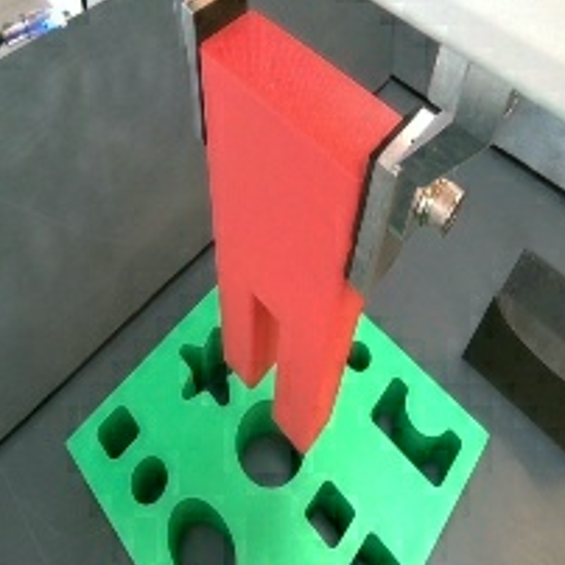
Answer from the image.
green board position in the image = 177,488
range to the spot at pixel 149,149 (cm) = 41
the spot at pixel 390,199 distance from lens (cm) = 11
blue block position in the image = No blue block visible
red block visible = Yes
